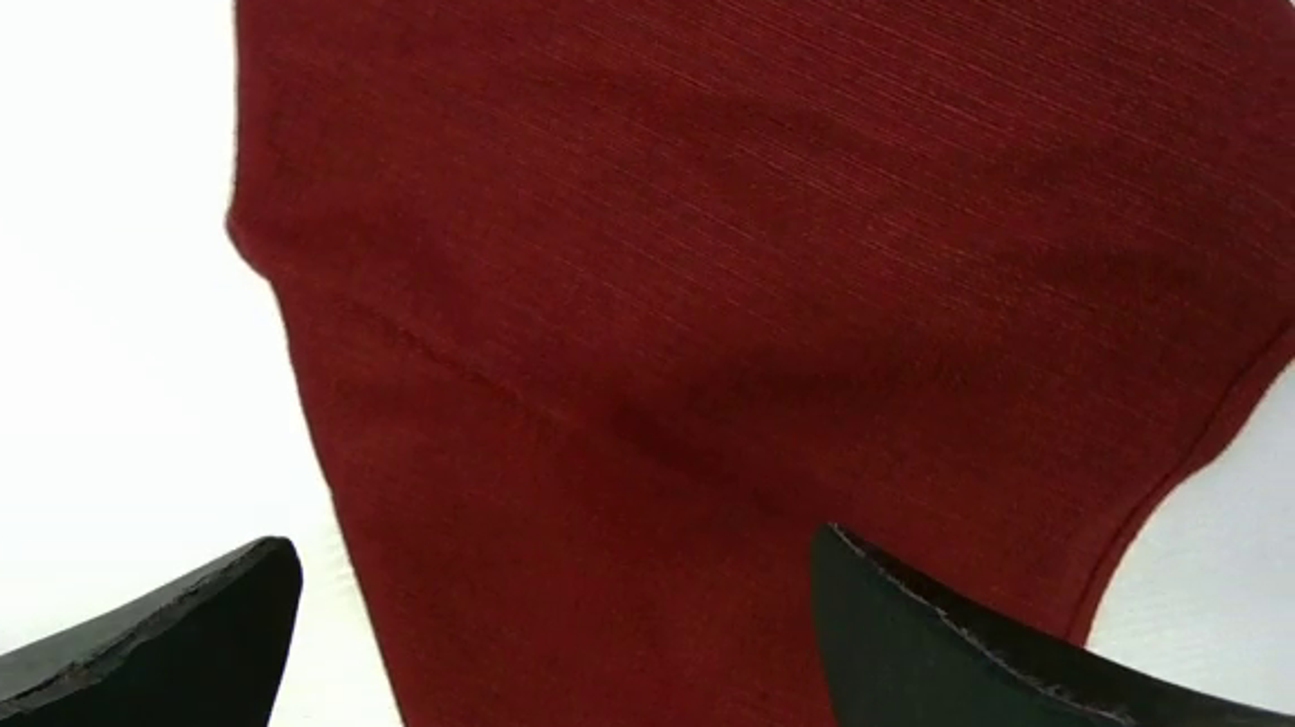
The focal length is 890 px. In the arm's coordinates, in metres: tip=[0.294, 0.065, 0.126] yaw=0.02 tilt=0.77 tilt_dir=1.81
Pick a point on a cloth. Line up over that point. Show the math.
Cloth: pixel (690, 229)
Going straight down, the gripper lands at: (638, 464)
Gap right in the image: about 0.014 m
Gap up in the image: about 0.062 m
Image right, in the arm's axes = (cos(yaw), sin(yaw)) = (cos(0.02), sin(0.02)) = (1.000, 0.020)
Image up, in the arm's axes = (-sin(yaw), cos(yaw)) = (-0.020, 1.000)
Move = gap right * image right + gap up * image up = 0.014 * (1.000, 0.020) + 0.062 * (-0.020, 1.000) = (0.013, 0.062) m
New position = tip + move = (0.294, 0.065) + (0.013, 0.062) = (0.307, 0.127) m
Length of the move = sqrt(0.013^2 + 0.062^2) = 0.063 m
Lined up already (within 0.02 m)? 0.063 >= 0.02, so no
